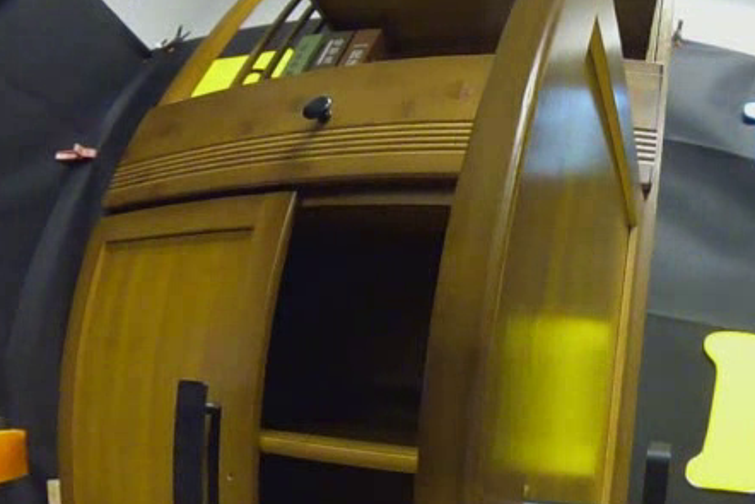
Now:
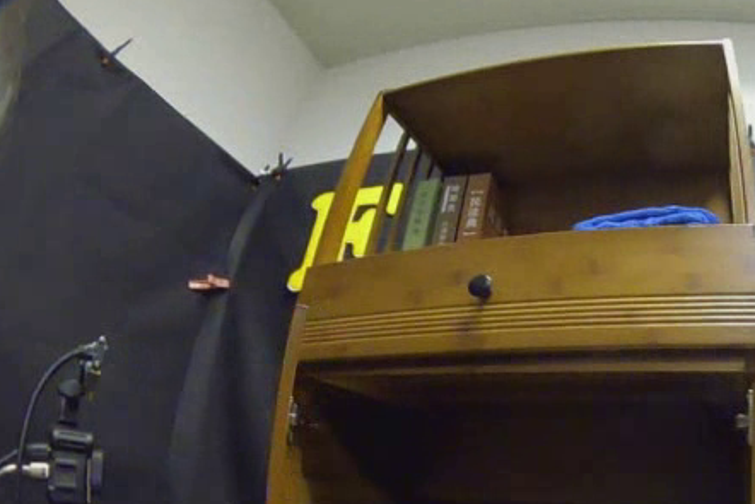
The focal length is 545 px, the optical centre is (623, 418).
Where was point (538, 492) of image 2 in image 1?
[375, 377]
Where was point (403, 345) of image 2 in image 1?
[221, 179]
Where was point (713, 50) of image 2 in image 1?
out of view
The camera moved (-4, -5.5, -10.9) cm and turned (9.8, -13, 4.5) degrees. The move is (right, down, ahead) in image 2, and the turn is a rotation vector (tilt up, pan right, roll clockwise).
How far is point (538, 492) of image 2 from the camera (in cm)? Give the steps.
Same point in image 1: (375, 377)
Lens distortion: too large to triangulate
Estimated depth ≈ 86.8 cm
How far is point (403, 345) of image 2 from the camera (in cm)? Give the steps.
Same point in image 1: (221, 179)
Lens distortion: too large to triangulate
Estimated depth ≈ 54.7 cm
